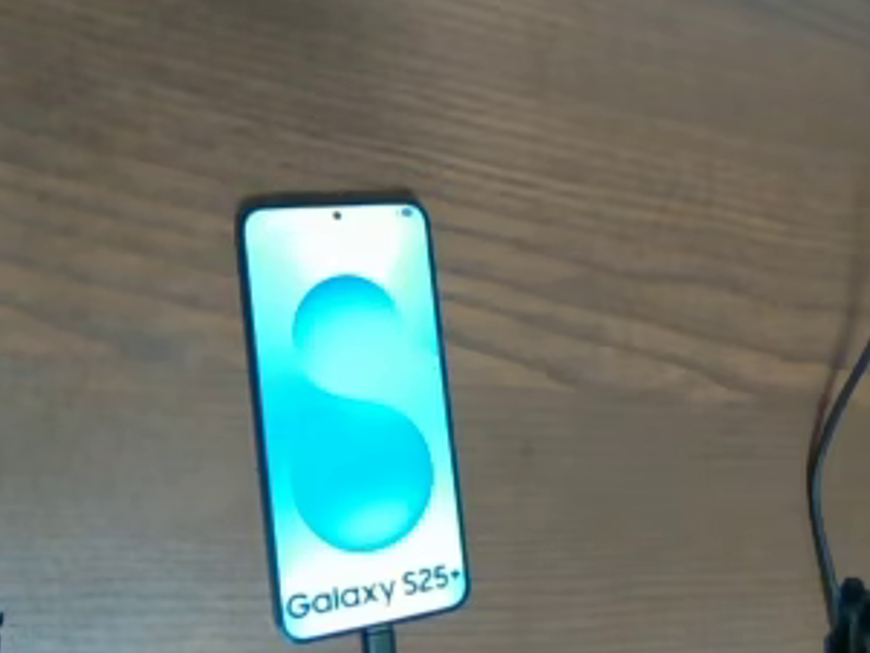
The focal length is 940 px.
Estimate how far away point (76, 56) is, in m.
0.33
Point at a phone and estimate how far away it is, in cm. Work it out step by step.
Pixel: (339, 296)
Edges: (327, 196), (375, 624)
Size in pixels = √((375 - 327)² + (624 - 196)²) = 431 px
True size ≈ 15.8 cm
Depth = focal length × true size / size in pixels = 940 × 15.8 / 431 = 34.5 cm
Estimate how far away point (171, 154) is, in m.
0.34
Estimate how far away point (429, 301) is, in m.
0.36
